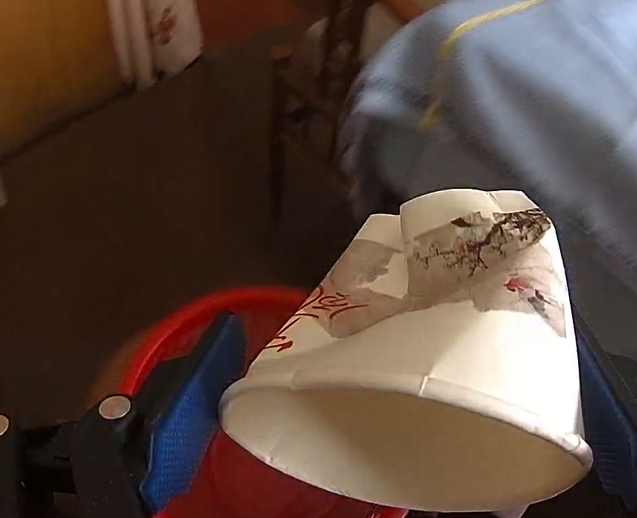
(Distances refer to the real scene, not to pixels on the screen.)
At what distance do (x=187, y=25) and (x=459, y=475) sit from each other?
1657mm

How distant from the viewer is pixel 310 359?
8.3 centimetres

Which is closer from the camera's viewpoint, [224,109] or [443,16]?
[443,16]

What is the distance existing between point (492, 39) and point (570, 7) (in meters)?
0.12

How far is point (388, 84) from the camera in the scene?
0.23 m

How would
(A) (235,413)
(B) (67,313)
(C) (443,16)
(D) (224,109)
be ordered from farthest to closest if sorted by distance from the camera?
1. (D) (224,109)
2. (B) (67,313)
3. (C) (443,16)
4. (A) (235,413)

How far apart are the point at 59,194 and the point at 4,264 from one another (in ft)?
0.83

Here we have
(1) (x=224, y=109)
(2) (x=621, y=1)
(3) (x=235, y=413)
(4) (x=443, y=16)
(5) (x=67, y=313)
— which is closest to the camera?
(3) (x=235, y=413)

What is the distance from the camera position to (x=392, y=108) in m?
0.23

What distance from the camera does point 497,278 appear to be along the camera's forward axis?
0.09 m

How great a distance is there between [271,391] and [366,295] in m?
0.03

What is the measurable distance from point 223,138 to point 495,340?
126.5 centimetres

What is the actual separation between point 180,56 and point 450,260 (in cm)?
163.9

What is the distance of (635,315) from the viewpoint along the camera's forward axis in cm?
18.6

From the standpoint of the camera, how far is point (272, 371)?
8.4 cm

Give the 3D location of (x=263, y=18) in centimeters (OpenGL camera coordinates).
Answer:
(-27.4, 103.7, -181.6)

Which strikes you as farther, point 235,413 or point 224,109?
point 224,109

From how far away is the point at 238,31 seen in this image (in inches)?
68.36

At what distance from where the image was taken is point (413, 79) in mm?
225

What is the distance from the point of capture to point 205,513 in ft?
1.00

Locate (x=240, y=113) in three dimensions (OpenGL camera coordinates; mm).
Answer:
(-244, 427, -1324)

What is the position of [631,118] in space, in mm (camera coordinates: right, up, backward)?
(157, 68, -184)

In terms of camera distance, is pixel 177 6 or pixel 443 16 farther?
pixel 177 6
